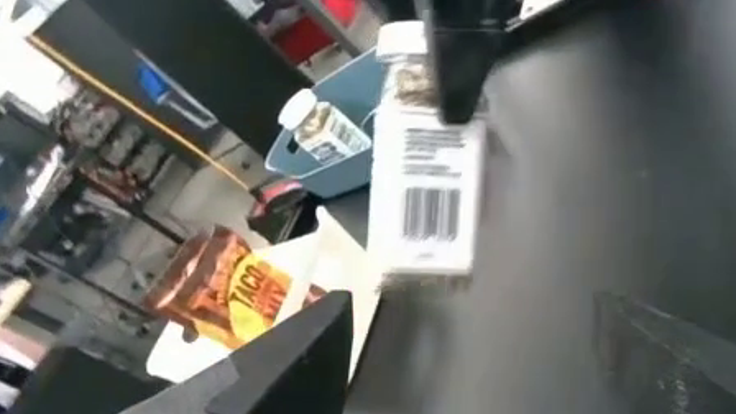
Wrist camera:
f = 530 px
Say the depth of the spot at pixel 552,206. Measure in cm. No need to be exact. Its depth is about 36 cm.
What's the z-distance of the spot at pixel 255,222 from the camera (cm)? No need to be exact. About 229 cm from the camera.
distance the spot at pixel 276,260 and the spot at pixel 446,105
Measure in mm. Best guess: 330 mm.
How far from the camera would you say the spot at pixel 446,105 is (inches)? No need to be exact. The depth is 8 in.
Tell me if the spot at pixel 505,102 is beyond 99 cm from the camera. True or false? False.
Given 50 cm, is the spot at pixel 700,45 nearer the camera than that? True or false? True.
